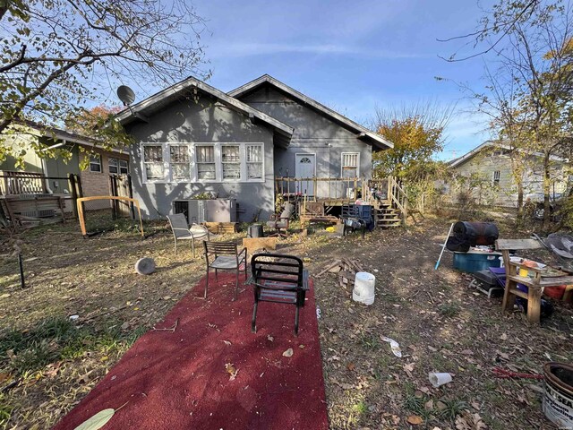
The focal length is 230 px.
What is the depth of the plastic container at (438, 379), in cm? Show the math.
Opposite edges: (428, 379), (452, 380)
Real size: about 24.2 cm
Apparent size = sqrt((452 - 428)^2 + (380 - 379)^2) = 24 px
Distance = focal length * real size / apparent size = 230 * 24.2 / 24 = 231.9 cm
